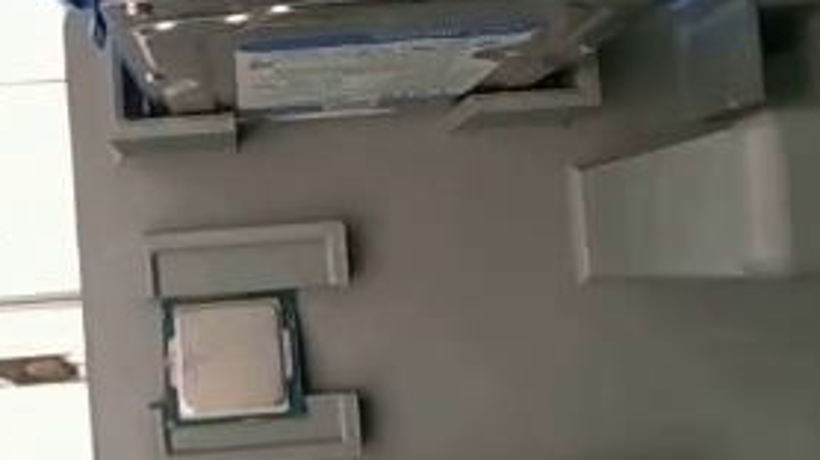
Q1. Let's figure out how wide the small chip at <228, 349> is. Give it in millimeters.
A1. roughly 35 millimeters

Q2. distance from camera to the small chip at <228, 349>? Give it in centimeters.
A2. It's about 32.2 centimeters away.

